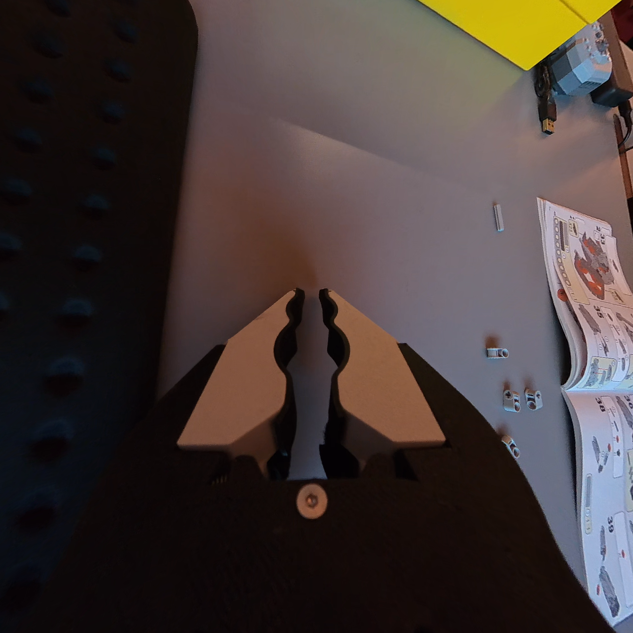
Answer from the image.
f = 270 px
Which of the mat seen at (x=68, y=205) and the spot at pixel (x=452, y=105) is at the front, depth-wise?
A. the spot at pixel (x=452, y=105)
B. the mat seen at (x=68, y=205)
B

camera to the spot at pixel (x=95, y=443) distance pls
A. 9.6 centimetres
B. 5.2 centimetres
A

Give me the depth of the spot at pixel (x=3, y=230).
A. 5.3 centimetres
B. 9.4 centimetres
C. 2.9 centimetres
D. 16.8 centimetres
B

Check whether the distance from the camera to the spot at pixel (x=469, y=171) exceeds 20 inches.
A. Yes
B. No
B

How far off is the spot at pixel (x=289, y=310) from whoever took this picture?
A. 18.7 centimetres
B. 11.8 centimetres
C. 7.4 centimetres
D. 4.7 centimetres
B

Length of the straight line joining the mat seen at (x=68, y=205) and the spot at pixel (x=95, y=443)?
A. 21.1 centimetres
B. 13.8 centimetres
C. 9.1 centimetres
C

